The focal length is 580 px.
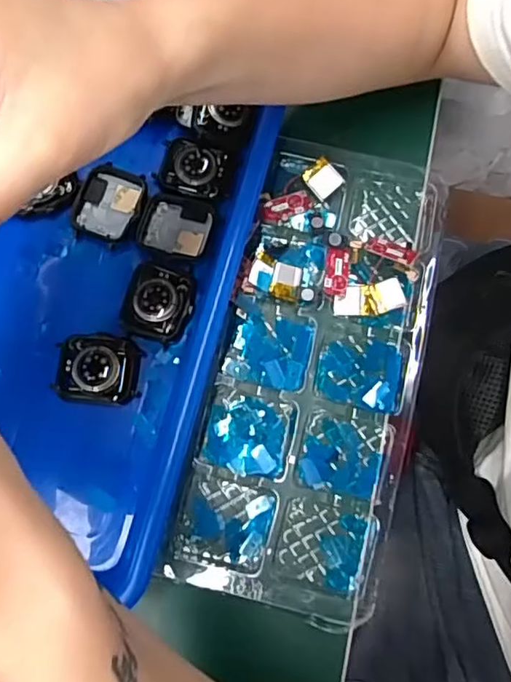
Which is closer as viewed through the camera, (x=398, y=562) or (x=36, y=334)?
(x=36, y=334)

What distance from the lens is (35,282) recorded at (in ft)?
1.17

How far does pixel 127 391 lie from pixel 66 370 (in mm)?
35

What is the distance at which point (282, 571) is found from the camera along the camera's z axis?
320mm

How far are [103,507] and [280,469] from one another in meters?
0.10

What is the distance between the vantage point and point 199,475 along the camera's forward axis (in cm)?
33.1

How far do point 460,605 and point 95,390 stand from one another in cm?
35.3

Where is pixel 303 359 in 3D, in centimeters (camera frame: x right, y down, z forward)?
(2.8, 1.1, 34.4)

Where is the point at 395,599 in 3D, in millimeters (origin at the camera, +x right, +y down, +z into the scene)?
(120, 221, 506)

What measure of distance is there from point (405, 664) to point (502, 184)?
676 millimetres

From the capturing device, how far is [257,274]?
0.35 metres

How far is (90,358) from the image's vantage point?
320 mm

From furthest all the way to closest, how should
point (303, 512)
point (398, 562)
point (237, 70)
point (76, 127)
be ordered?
1. point (398, 562)
2. point (303, 512)
3. point (237, 70)
4. point (76, 127)

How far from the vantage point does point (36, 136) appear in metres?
0.17

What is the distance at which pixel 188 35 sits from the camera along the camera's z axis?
0.677 feet

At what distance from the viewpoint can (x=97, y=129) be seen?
0.606 ft

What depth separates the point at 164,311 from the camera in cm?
32.5

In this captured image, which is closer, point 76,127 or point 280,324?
point 76,127

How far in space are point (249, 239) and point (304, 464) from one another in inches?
5.25

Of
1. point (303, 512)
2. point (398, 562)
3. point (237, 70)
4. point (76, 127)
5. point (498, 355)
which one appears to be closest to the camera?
point (76, 127)

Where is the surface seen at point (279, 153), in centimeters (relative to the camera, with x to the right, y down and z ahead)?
(1.5, -11.8, 36.3)

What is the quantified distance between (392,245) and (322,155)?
7.2 cm
